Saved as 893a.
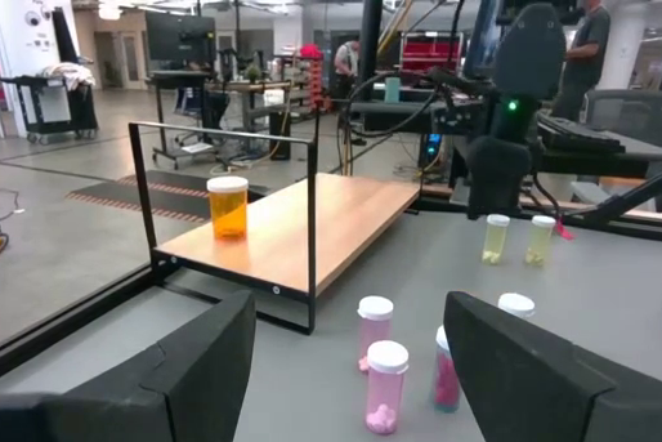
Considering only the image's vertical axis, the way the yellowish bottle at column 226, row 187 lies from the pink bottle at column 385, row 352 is up.
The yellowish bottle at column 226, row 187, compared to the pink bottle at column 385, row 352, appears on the left side in the image.
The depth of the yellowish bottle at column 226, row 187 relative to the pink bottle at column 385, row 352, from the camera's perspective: farther.
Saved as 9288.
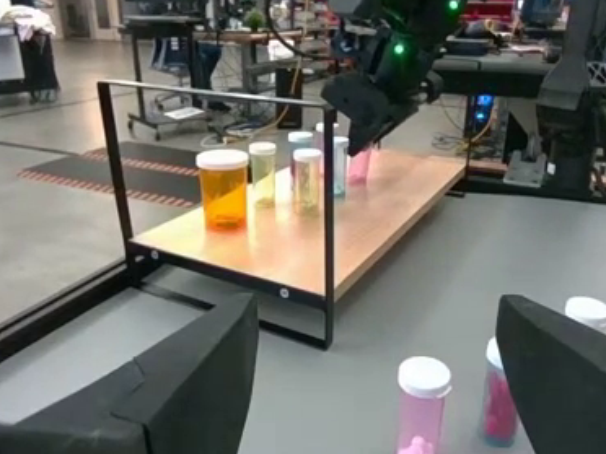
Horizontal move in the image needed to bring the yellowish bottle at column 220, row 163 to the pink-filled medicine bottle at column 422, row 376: right.
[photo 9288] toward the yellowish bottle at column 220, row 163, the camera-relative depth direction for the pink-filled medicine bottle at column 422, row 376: farther
